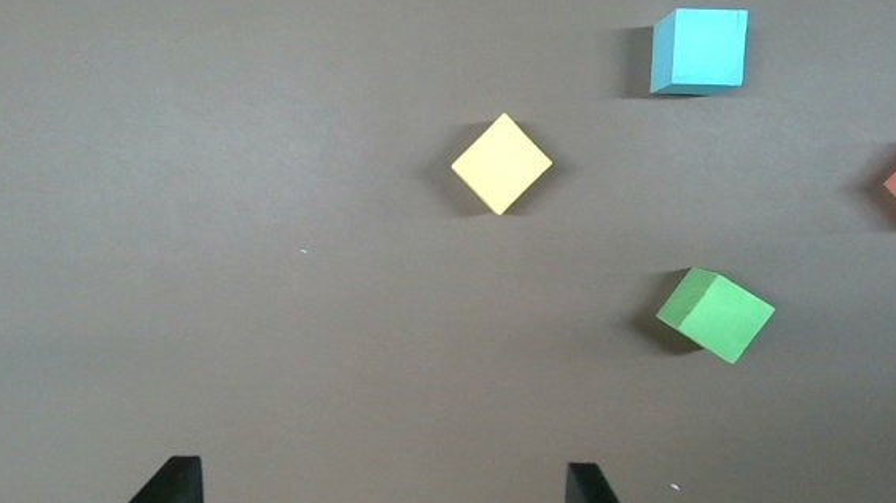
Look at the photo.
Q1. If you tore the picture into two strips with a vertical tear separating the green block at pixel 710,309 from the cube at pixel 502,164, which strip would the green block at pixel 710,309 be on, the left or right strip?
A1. right

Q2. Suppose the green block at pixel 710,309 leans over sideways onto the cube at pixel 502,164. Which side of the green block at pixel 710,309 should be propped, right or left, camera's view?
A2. left

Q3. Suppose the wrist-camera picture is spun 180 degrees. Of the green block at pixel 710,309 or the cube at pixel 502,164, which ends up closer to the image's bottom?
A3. the cube

